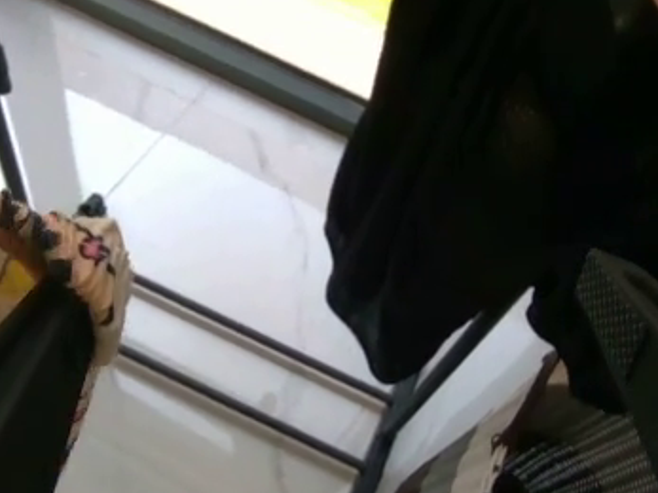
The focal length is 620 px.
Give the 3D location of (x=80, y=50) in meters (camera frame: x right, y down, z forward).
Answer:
(-0.524, -0.413, 1.285)

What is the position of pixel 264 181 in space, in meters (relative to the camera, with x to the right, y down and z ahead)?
(-0.129, -0.127, 1.207)

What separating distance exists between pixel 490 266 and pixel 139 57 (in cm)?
101.2

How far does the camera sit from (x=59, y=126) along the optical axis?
117.3cm

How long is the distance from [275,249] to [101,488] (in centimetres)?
50.0

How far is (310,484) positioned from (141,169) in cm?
65.3

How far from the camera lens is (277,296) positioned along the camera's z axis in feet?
3.578

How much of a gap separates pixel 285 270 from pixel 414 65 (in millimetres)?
625

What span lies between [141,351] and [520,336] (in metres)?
0.710

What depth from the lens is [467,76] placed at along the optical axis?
498 millimetres

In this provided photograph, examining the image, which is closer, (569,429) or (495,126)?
(495,126)

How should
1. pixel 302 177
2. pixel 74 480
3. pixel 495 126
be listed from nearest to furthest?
1. pixel 495 126
2. pixel 74 480
3. pixel 302 177

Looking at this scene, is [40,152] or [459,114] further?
[40,152]

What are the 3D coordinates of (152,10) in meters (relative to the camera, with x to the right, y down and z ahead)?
(-0.375, -0.498, 1.304)

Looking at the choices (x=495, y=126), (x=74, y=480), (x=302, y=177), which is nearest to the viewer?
(x=495, y=126)

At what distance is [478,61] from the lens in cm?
48.5

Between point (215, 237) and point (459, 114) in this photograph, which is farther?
point (215, 237)

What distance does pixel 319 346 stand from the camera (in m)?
1.063

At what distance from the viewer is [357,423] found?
3.366ft

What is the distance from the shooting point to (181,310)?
1059 mm

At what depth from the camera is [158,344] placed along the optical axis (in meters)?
1.025

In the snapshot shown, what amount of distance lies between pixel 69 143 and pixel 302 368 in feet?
2.028

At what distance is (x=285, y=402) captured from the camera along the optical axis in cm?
101.9
